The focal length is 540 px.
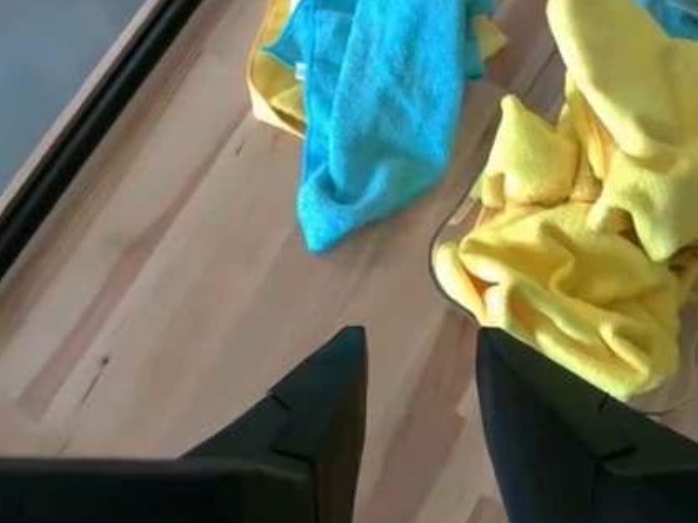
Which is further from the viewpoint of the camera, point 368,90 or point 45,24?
point 45,24

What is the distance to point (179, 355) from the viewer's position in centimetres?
42.3

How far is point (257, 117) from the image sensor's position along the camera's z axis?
0.454m

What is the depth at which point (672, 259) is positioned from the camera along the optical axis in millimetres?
315

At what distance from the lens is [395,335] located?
0.410 metres

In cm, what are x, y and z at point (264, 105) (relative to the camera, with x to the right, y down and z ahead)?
(-6.8, -12.7, 44.2)

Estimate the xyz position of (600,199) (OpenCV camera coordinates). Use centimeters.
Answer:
(13.9, -3.4, 28.9)

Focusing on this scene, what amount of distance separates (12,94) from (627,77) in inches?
63.65

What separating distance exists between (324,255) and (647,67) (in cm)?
25.6

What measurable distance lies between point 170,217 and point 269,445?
0.411 metres

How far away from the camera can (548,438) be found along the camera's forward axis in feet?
0.229

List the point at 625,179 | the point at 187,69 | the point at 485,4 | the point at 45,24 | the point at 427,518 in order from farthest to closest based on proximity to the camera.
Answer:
1. the point at 45,24
2. the point at 187,69
3. the point at 485,4
4. the point at 427,518
5. the point at 625,179

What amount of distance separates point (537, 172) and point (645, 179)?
0.207ft

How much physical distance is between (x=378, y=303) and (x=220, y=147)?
0.185 metres

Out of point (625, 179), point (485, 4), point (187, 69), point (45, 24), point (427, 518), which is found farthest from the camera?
point (45, 24)

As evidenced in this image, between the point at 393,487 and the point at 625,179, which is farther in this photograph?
the point at 393,487

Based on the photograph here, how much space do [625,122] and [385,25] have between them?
20.0cm

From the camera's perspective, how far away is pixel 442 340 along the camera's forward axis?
406 mm

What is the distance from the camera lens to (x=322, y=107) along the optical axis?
1.383 ft

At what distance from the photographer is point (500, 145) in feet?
1.074

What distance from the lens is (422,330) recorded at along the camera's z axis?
1.342ft

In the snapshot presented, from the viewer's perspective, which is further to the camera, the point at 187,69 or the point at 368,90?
the point at 187,69

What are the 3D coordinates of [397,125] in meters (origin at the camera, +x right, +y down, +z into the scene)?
(0.038, -0.104, 0.413)
